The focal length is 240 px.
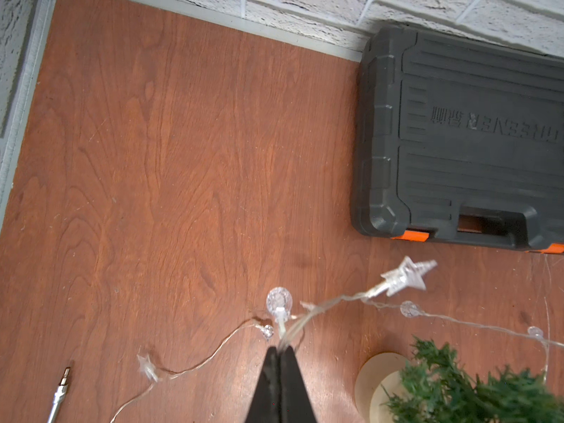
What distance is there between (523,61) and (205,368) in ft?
2.029

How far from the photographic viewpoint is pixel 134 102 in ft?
1.160

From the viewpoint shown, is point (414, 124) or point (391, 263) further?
point (391, 263)

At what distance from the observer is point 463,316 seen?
38.6 centimetres

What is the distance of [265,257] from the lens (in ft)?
1.160

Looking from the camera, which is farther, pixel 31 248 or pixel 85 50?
pixel 85 50

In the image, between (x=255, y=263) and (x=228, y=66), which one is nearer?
(x=255, y=263)

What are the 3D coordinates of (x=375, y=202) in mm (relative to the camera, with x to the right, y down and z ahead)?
(120, -10, 307)

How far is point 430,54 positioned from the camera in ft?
1.102

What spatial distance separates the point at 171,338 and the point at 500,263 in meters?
0.537

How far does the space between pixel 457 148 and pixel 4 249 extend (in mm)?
623

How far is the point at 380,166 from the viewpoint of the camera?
0.311m

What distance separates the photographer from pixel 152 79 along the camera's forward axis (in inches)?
14.18

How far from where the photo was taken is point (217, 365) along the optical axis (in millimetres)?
331

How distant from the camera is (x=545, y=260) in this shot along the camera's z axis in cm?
41.5

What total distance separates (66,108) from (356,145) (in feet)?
1.379

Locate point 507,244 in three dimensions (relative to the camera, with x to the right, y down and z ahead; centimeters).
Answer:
(33.1, 4.5, 34.8)
